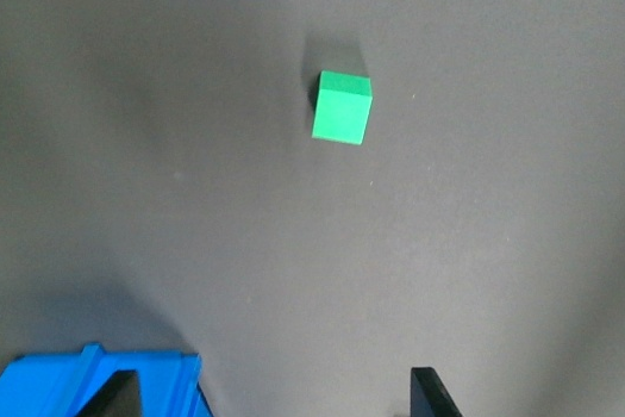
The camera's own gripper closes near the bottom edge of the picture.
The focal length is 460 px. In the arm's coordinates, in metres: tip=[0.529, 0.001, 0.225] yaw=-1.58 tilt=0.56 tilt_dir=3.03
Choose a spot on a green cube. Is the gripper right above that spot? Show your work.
Green cube: at (343, 106)
Going straight down, the gripper lands at: (309, 121)
Gap right in the image ≈ 0.024 m
Gap up in the image ≈ 0.026 m
Image right, in the arm's axes = (cos(yaw), sin(yaw)) = (cos(-1.58), sin(-1.58)) = (-0.009, -1.000)
Image up, in the arm's axes = (-sin(yaw), cos(yaw)) = (1.000, -0.009)
Move = gap right * image right + gap up * image up = 0.024 * (-0.009, -1.000) + 0.026 * (1.000, -0.009) = (0.026, -0.024) m
New position = tip + move = (0.529, 0.001) + (0.026, -0.024) = (0.555, -0.023) m
Distance to move = sqrt(0.026^2 + (-0.024)^2) = 0.035 m
Lined up (within 0.02 m)? 0.035 >= 0.02, so no
